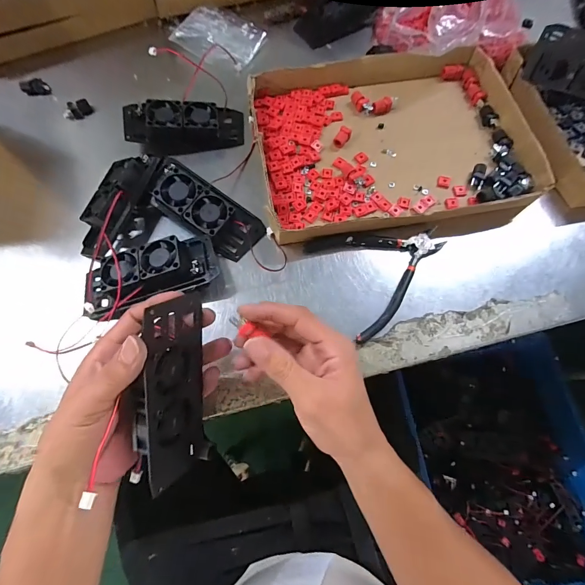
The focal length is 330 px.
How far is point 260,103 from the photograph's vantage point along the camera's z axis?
0.436 m

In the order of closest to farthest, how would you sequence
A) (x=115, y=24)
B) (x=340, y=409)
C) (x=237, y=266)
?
(x=340, y=409) → (x=237, y=266) → (x=115, y=24)

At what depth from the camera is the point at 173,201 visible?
355mm

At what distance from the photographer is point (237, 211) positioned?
37.3cm

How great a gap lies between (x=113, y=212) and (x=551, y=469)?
1.059m

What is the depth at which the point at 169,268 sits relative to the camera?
0.318 metres

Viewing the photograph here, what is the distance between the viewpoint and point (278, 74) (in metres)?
0.420

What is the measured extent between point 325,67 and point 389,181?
0.564ft

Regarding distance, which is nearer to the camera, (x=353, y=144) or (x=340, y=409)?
(x=340, y=409)

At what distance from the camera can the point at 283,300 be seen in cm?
35.1

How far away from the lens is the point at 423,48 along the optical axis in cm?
41.5

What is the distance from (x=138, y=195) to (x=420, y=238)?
0.311 meters

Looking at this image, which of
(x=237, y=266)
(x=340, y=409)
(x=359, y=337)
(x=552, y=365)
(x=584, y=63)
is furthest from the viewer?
(x=552, y=365)

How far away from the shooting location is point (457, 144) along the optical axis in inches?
16.42

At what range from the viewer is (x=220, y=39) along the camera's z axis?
463mm

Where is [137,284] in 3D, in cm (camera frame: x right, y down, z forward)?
(-14.7, -0.8, 31.9)

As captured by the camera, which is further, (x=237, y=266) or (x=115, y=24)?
(x=115, y=24)

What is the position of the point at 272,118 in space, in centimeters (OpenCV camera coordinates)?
(-2.5, -22.0, 42.2)

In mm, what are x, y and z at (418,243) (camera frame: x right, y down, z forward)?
(137, -53, 362)

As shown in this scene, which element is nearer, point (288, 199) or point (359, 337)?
point (359, 337)

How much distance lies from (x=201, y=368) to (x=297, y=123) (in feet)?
1.054

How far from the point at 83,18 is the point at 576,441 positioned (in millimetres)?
1238

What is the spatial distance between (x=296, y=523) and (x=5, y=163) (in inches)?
24.43
